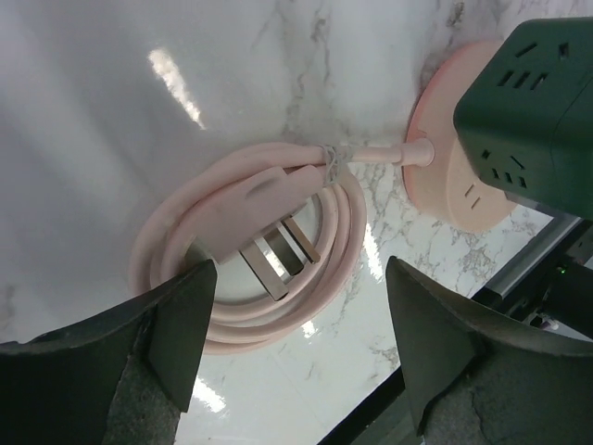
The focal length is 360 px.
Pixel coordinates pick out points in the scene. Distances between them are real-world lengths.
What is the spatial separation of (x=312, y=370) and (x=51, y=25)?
0.676 feet

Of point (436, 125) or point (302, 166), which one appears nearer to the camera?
point (302, 166)

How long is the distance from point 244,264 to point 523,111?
0.415ft

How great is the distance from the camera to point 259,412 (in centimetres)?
21.1

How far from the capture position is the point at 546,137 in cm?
12.6

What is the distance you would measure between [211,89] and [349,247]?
99 mm

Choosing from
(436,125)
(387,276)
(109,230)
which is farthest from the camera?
(436,125)

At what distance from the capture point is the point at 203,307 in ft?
0.45

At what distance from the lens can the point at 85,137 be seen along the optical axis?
109mm

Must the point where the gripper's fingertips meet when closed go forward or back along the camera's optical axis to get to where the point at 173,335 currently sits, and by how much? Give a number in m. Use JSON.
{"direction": "back", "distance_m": 0.044}

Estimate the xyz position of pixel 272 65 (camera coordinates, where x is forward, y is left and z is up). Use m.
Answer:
(0.133, 0.011, 0.058)

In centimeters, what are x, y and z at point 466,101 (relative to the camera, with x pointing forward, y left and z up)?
(15.2, -7.0, 5.2)

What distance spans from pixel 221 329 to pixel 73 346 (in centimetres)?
9.7

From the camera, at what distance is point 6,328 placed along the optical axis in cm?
11.8

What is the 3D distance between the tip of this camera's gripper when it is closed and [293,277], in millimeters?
28

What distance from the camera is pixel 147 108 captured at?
0.12 metres

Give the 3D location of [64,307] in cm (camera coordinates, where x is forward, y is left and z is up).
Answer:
(12.6, 8.3, -2.9)

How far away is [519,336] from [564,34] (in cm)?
12.1

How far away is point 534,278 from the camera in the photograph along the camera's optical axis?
0.36m

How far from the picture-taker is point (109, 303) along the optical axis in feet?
0.44

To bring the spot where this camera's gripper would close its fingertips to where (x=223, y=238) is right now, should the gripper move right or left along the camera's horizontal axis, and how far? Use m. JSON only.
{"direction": "left", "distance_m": 0.024}

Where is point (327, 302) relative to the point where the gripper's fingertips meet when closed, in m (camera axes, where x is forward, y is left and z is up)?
(0.036, -0.015, -0.021)

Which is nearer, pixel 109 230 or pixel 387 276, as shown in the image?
pixel 109 230

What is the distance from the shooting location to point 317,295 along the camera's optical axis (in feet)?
0.60

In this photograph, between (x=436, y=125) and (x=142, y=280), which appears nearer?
(x=142, y=280)

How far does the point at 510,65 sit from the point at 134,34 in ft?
0.45

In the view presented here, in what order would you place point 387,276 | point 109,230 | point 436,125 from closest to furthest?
point 109,230 → point 387,276 → point 436,125
